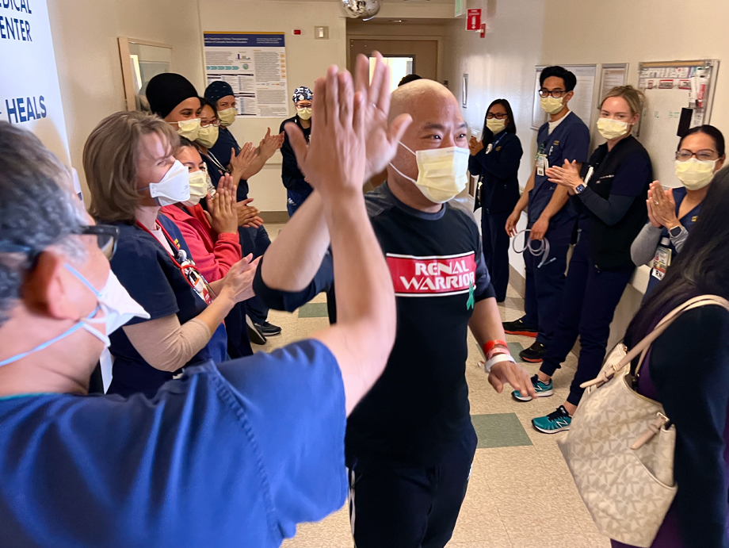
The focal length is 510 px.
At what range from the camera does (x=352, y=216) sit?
0.70 m

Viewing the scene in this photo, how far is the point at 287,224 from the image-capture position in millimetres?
952

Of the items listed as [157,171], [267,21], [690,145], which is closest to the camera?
[157,171]

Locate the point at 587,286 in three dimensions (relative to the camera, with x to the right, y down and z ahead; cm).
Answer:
(122, 7, 278)

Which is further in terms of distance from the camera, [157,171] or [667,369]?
[157,171]

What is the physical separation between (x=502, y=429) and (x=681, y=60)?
200cm

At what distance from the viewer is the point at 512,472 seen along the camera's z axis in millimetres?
2371

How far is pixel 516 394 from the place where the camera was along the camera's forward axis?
2971 millimetres

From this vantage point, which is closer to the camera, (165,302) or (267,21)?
(165,302)

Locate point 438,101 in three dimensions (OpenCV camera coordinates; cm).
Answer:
(19, -44, 130)

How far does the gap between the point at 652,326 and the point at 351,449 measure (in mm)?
781

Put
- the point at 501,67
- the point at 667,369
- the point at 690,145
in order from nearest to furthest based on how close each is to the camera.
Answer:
the point at 667,369 → the point at 690,145 → the point at 501,67

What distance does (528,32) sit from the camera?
14.0 feet

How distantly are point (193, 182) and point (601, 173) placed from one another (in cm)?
205

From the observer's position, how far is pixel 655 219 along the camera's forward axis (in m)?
2.18

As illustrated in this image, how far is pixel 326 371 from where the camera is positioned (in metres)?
0.60

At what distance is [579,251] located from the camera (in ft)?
9.51

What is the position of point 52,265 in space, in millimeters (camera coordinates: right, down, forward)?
(-333, -9, 543)

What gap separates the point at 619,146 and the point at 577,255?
0.63 m

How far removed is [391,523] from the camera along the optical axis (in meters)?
1.27

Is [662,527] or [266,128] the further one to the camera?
[266,128]

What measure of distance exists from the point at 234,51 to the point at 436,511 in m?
6.02

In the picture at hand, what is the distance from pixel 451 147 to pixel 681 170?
1299 mm
